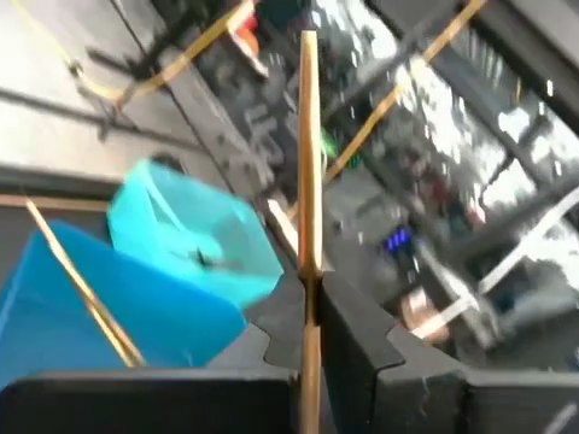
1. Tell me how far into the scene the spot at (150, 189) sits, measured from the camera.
About 0.38 metres.
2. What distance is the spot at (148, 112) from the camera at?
Close to 2.54 metres.
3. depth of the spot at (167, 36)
Somewhere near 2.57 metres.
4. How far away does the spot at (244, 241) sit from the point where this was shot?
Roughly 0.50 metres from the viewpoint.
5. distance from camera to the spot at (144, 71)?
About 2.73 metres.
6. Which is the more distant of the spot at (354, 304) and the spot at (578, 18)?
Farther: the spot at (578, 18)
